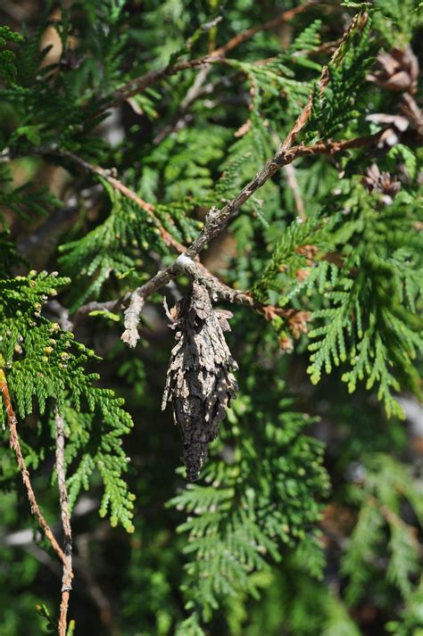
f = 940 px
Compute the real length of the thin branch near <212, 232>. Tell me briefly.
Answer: Approximately 8.1 centimetres.
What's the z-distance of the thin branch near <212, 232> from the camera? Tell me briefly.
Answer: 20.6 centimetres or so.
